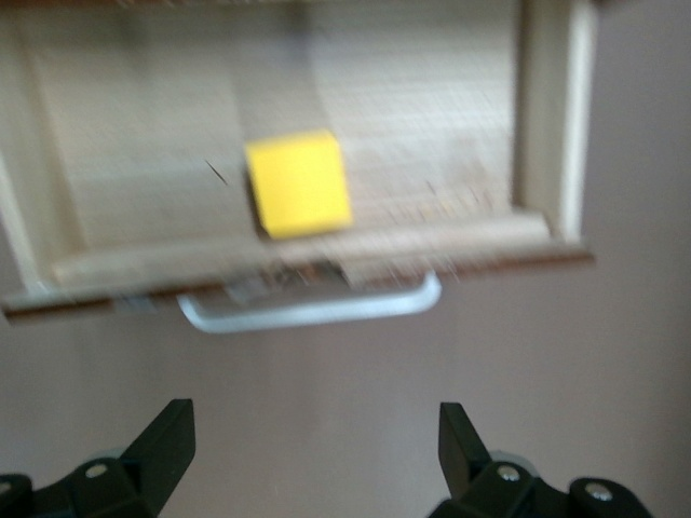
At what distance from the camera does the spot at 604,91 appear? approx. 39.4 cm
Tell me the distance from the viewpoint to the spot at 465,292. approx. 43.4 cm
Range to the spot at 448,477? approx. 13.4 cm
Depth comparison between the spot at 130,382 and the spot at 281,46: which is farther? the spot at 130,382
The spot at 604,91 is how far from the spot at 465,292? approx. 23.4 cm
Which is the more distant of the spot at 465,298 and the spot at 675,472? the spot at 675,472
